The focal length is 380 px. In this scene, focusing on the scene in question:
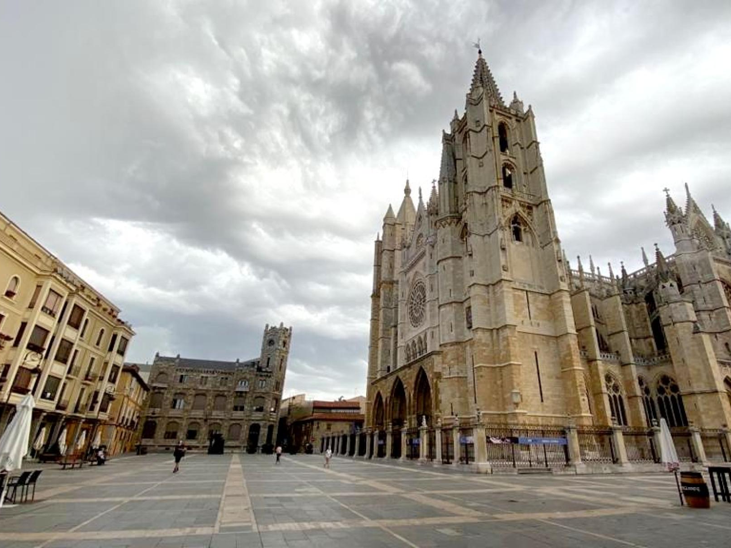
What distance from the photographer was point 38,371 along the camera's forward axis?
79.6ft

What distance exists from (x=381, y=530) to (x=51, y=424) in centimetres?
3179

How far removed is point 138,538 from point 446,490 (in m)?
9.28

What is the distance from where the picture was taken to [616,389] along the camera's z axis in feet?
108

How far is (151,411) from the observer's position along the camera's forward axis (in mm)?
53628

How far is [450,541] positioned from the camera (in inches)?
234

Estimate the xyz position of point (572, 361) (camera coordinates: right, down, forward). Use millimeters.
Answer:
(15160, 6372, 27633)

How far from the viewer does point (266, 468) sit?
22524 millimetres

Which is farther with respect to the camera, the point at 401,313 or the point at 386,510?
the point at 401,313

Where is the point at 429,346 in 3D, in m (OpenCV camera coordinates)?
(5.98, 6.70, 35.10)

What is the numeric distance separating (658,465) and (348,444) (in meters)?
31.5

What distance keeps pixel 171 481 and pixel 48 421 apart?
20.0 meters

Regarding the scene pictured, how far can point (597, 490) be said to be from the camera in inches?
510

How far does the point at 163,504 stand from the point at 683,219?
50.1m

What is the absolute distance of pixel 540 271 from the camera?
32.4m

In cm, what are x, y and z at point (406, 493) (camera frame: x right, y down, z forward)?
(126, 668, 1163)

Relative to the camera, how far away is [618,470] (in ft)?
70.7

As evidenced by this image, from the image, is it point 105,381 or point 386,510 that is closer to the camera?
point 386,510

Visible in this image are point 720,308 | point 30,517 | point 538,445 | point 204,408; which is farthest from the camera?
point 204,408

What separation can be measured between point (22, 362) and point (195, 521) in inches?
892

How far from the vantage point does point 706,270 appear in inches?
1431

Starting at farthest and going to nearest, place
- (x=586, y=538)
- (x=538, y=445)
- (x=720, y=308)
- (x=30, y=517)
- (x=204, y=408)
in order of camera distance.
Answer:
(x=204, y=408), (x=720, y=308), (x=538, y=445), (x=30, y=517), (x=586, y=538)

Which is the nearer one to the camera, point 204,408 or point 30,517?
point 30,517
